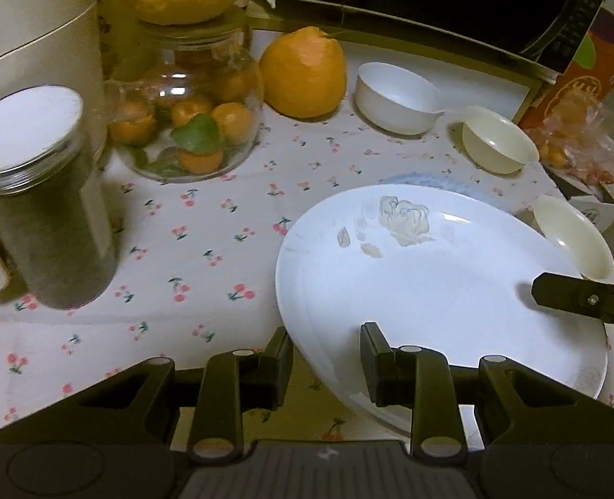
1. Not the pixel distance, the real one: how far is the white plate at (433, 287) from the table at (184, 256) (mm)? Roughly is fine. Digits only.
167
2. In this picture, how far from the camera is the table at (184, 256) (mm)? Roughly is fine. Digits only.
262
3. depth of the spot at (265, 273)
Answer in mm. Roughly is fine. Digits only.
267
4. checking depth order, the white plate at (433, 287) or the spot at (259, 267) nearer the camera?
white plate at (433, 287)
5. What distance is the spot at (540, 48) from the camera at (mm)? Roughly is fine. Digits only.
412
